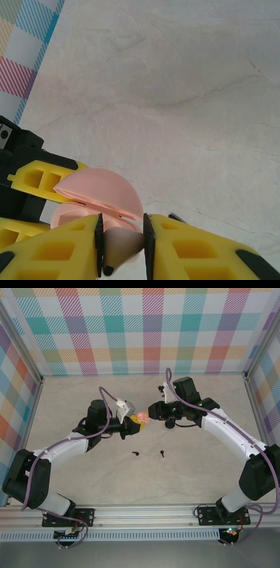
How far left/right, up/down and in/out from the fingertips is the pale pinkish-white earbud at x=122, y=241?
=> left 0.0 cm / down 0.1 cm / back 0.6 cm
